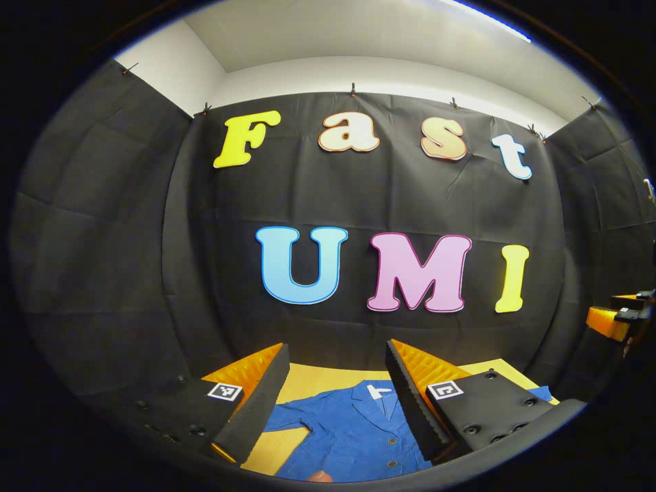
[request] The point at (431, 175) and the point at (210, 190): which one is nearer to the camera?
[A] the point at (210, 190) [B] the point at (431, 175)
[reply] [B] the point at (431, 175)
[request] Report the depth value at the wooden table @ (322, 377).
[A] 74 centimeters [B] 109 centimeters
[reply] [A] 74 centimeters
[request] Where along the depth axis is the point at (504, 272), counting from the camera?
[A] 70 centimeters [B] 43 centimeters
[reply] [A] 70 centimeters
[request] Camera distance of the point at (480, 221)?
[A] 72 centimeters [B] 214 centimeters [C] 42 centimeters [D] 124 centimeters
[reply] [A] 72 centimeters
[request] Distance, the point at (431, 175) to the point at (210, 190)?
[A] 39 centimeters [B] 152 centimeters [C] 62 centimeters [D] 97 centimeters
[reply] [D] 97 centimeters
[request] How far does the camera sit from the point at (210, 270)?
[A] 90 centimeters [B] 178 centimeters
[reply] [A] 90 centimeters
